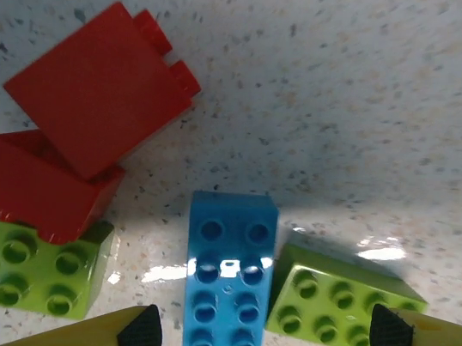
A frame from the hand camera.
(1) Trading the positions of the blue brick at [227, 275] and the lime green brick at [343, 296], which of them, the lime green brick at [343, 296] or the blue brick at [227, 275], moves to the right?
[a] the blue brick [b] the lime green brick
Solution: a
(2) If this photo were rotated 180 degrees, which side of the lime green brick at [343, 296] would the blue brick at [227, 275] be on: right or left?
[a] right [b] left
Solution: a
